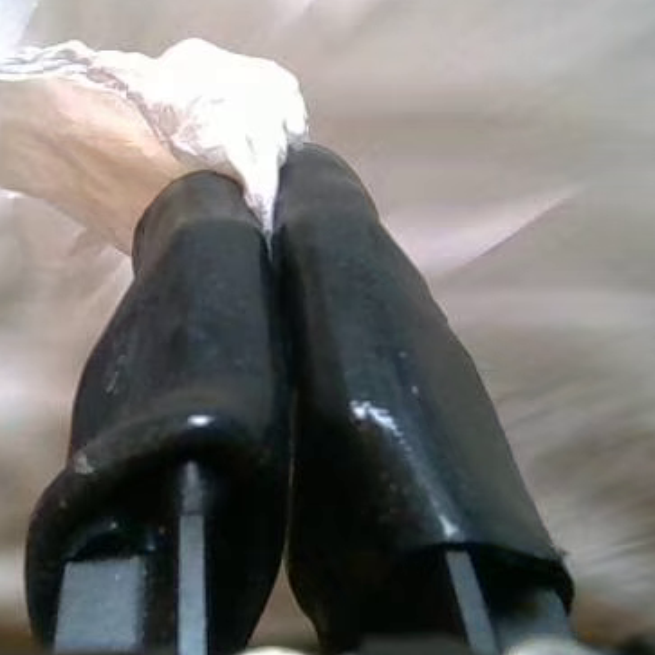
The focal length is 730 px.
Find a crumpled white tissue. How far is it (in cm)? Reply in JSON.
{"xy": [101, 123], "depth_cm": 10.8}
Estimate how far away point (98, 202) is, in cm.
11.8
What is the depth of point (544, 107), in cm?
15.2
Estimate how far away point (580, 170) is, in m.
0.152
